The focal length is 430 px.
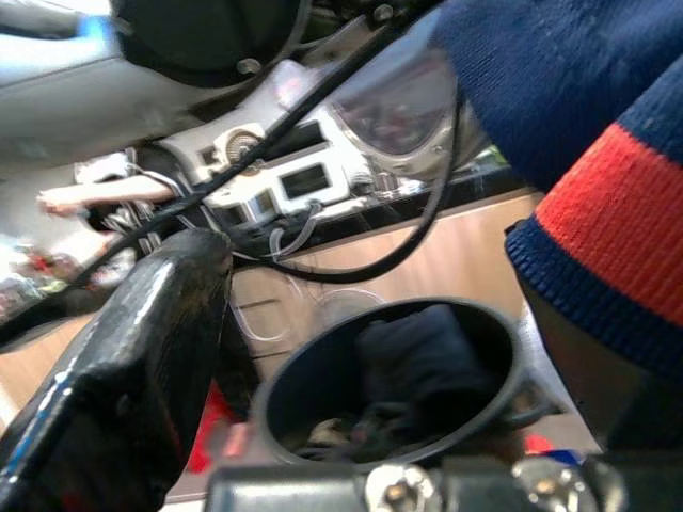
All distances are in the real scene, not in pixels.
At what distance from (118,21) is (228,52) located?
1.57 inches

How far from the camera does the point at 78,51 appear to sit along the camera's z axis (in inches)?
6.93

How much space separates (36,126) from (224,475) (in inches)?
7.79

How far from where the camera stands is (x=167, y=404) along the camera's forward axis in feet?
0.21

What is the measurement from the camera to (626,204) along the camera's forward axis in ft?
0.20

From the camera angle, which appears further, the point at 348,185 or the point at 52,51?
the point at 348,185

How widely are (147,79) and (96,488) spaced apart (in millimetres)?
169

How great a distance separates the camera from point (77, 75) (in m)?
0.18

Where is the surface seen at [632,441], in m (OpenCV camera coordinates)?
(0.047, 0.030, 0.070)

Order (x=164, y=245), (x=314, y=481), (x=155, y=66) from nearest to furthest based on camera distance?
(x=314, y=481), (x=164, y=245), (x=155, y=66)

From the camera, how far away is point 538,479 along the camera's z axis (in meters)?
0.05

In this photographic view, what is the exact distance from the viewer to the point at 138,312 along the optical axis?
2.48 inches

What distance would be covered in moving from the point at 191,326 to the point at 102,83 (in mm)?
158

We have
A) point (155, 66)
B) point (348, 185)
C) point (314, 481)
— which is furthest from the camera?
point (348, 185)

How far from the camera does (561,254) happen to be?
0.06 metres

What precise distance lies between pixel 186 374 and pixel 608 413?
0.226 ft

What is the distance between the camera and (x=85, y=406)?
57mm

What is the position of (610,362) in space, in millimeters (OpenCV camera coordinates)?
(39, 16, 63)

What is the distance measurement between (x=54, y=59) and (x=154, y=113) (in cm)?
4.1

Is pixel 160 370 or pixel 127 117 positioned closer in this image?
pixel 160 370

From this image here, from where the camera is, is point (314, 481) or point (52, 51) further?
point (52, 51)

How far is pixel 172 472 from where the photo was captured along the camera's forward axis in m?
0.07

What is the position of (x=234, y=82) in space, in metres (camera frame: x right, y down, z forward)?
(-0.043, -0.069, 0.174)
